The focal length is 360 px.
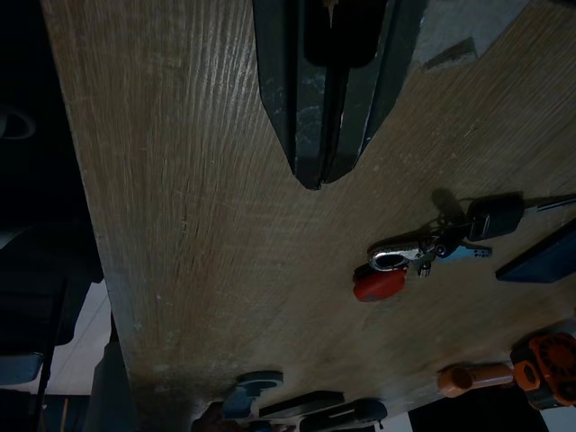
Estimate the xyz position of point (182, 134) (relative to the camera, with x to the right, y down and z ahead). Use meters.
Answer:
(-0.045, -0.037, 0.149)

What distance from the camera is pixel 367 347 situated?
0.426 meters

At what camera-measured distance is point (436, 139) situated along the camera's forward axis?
6.68 inches

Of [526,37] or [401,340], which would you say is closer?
[526,37]

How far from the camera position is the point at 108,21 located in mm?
112

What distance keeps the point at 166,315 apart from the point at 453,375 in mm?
452

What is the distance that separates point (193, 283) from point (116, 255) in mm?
58

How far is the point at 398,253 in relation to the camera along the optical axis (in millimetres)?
238

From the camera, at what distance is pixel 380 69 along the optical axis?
0.067 metres

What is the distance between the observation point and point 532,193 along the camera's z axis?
21.6 cm

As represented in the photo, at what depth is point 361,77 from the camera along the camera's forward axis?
68mm

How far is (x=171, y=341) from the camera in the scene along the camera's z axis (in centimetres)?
34.5

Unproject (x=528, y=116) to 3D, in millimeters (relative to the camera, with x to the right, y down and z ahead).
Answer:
(112, -50, 165)

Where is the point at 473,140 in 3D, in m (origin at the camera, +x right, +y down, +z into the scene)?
(0.090, -0.040, 0.173)

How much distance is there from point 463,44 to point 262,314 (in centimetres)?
24.9

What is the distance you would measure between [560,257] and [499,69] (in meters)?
0.211

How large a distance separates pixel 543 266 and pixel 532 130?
17.0 cm

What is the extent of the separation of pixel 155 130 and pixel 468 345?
47.9 centimetres

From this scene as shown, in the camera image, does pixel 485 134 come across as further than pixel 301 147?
Yes

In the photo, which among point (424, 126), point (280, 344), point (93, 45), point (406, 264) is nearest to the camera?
point (93, 45)

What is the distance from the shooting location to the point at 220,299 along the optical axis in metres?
0.278

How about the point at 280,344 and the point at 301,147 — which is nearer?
the point at 301,147

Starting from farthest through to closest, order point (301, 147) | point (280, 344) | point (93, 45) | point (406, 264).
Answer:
1. point (280, 344)
2. point (406, 264)
3. point (93, 45)
4. point (301, 147)
